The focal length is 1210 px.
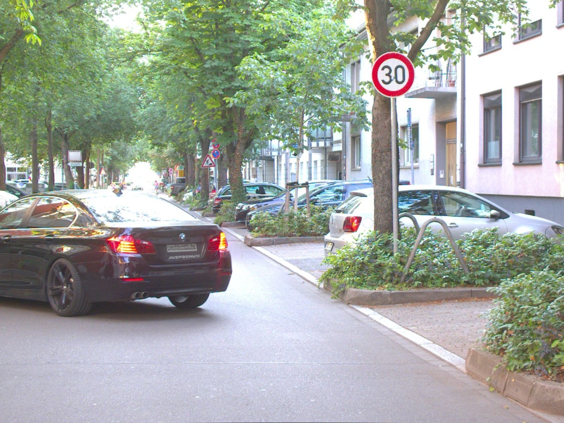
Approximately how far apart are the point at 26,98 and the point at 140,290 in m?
32.6

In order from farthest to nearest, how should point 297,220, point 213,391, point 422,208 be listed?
point 297,220, point 422,208, point 213,391

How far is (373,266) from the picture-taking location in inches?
629

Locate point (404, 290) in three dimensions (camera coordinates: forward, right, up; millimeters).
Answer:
(15280, 1554, -993)

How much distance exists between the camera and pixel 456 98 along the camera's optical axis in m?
37.5

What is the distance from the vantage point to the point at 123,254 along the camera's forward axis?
42.3ft

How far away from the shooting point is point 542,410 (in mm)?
8063

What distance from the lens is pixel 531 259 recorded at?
51.9ft

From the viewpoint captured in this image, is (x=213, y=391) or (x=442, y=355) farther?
(x=442, y=355)

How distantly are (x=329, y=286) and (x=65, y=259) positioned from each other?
523 cm

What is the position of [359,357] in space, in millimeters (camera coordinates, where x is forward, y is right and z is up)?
(10813, 689, -1297)

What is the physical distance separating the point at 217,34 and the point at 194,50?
2089 millimetres

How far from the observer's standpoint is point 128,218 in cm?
1400

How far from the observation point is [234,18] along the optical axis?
4052 cm

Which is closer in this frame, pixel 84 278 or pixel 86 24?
pixel 84 278

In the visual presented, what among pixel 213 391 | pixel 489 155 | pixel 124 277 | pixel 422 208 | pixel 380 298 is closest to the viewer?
pixel 213 391

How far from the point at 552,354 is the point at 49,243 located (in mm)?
7303

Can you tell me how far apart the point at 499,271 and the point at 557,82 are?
13.1 m

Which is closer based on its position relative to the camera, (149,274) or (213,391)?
(213,391)

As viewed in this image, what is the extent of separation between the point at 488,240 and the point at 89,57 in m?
27.8

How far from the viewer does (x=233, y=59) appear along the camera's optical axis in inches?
1581

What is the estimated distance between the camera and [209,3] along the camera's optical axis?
3943cm

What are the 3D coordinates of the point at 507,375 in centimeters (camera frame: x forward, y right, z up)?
(884, 165, -119)
